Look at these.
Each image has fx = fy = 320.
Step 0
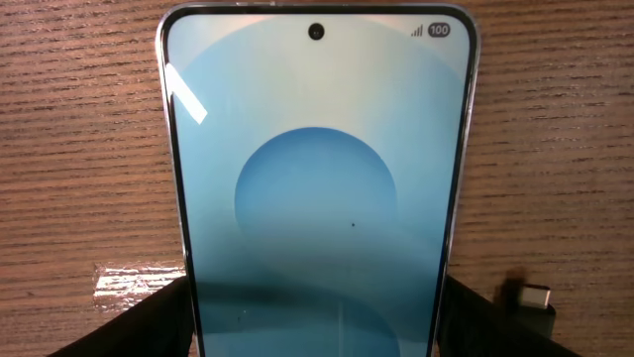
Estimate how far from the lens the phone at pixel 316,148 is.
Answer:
76 millimetres
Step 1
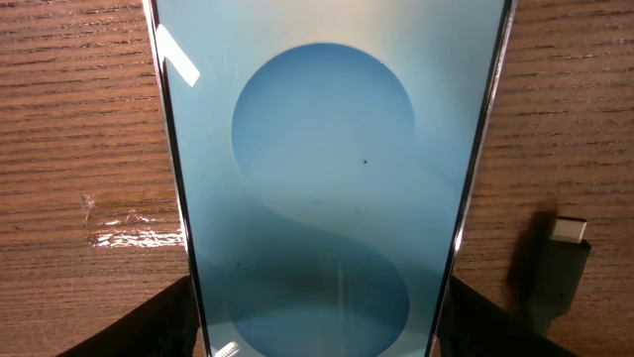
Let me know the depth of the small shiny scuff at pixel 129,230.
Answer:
92 millimetres
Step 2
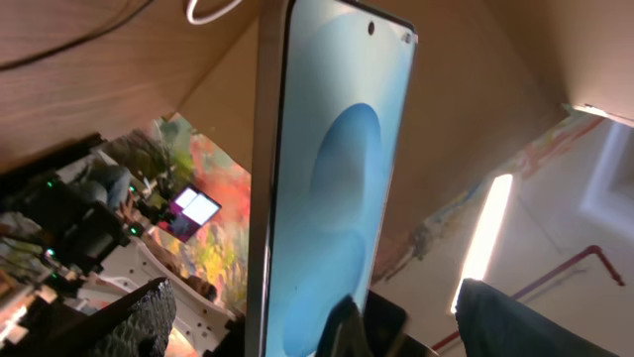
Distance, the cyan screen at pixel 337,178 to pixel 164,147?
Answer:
2473 millimetres
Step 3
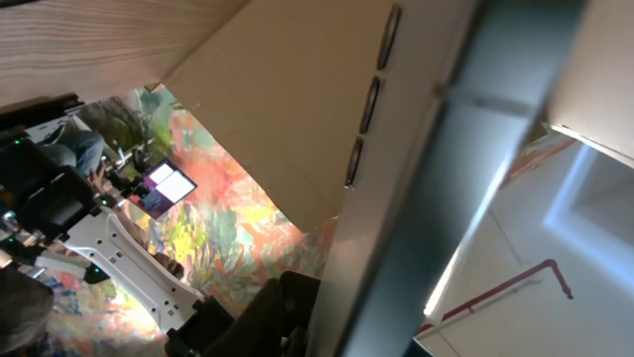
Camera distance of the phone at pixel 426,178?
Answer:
49 millimetres
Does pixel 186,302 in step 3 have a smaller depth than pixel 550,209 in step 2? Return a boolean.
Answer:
True
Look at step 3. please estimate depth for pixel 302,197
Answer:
1041 millimetres
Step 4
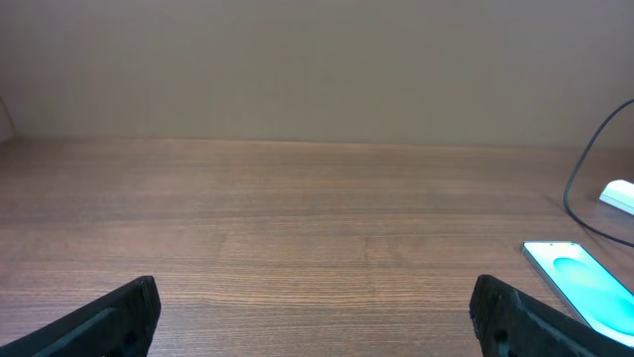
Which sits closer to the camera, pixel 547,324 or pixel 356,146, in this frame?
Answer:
Pixel 547,324
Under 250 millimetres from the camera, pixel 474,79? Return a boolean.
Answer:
False
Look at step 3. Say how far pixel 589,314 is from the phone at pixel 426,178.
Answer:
3347 millimetres
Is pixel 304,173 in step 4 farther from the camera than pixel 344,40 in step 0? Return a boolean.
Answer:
True
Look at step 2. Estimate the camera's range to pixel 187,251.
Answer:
2719 millimetres
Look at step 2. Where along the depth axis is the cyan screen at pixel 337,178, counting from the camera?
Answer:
96 millimetres
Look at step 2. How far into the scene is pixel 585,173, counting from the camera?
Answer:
2329 millimetres
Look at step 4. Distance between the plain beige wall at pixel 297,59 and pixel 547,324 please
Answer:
560 millimetres
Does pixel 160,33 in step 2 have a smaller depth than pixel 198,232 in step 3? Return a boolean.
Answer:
True
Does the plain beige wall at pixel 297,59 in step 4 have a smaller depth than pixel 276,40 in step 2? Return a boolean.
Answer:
False
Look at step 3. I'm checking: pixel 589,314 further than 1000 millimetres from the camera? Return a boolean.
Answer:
True
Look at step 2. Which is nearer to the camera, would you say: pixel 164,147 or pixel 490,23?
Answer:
Pixel 490,23
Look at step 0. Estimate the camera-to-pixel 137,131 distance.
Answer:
85 millimetres
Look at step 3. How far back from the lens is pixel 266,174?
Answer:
1005 millimetres
